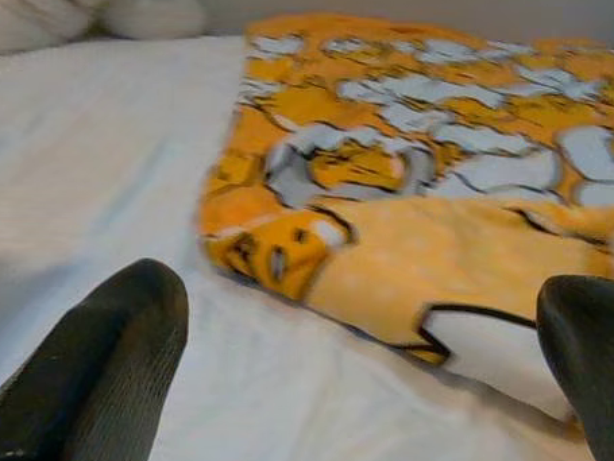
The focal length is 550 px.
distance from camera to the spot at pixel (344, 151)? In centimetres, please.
56.5 centimetres
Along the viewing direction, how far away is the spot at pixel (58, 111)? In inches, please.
28.3 inches
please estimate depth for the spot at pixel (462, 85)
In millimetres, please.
809 millimetres
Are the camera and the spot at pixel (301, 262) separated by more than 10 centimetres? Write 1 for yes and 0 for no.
1
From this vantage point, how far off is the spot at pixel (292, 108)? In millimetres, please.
684 millimetres
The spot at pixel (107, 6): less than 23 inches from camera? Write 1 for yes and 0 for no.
0
